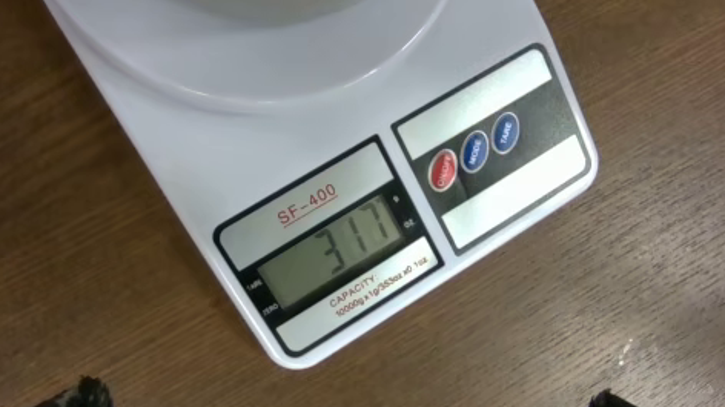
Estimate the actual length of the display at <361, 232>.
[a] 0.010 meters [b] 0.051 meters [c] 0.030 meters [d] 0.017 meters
[b]
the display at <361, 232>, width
0.017 meters
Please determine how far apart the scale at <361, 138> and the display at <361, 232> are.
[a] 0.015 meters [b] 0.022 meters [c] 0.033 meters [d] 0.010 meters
[c]
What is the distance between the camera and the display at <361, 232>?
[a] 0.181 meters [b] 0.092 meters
[a]
